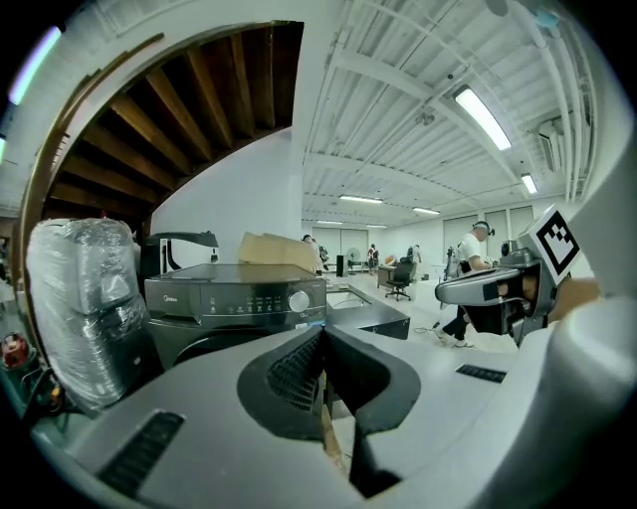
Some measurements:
(1) Hey, which is nearer the camera, point (249, 239) or point (425, 293)?
1) point (249, 239)
2) point (425, 293)
Solution: 1)
(2) Hey, which is nearer the camera, point (317, 178) or point (436, 165)?
1) point (317, 178)
2) point (436, 165)
Solution: 2)
(3) Hey, which is nearer the camera, point (326, 155) or point (275, 290)?
1) point (326, 155)
2) point (275, 290)
Solution: 2)
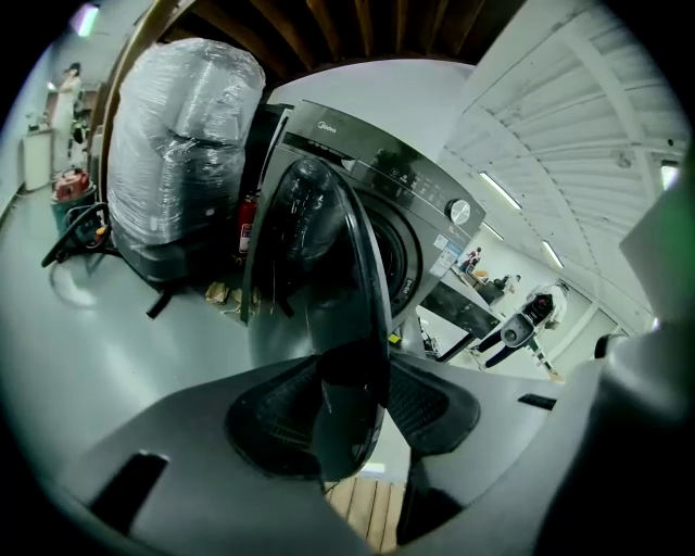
(4) Hey, which is nearer the camera, point (403, 292) or point (209, 218)?
1) point (209, 218)
2) point (403, 292)
Solution: 2)
(5) Hey, which is nearer the camera, point (235, 155) or point (498, 258)?
1) point (235, 155)
2) point (498, 258)
Solution: 1)
(6) Hey, which is nearer the camera, point (425, 306) or point (426, 219)?
1) point (426, 219)
2) point (425, 306)
Solution: 1)
